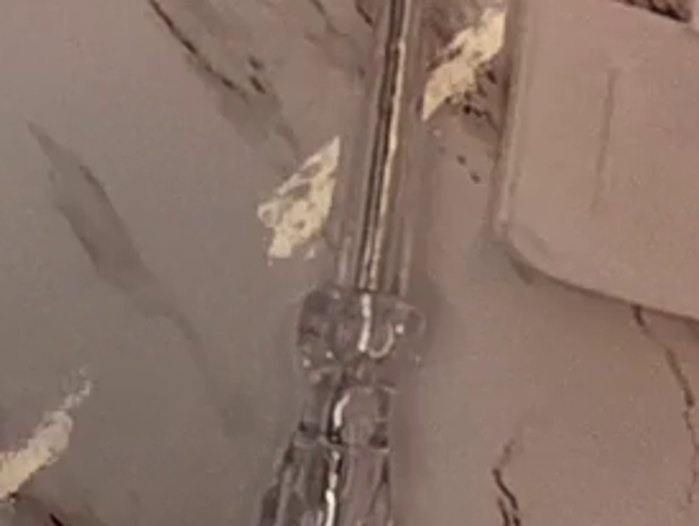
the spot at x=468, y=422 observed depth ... 0.098 meters
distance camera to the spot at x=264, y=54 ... 0.095 meters
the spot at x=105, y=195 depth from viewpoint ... 0.092 meters
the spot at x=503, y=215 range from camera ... 0.098 meters
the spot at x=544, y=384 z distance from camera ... 0.100 meters
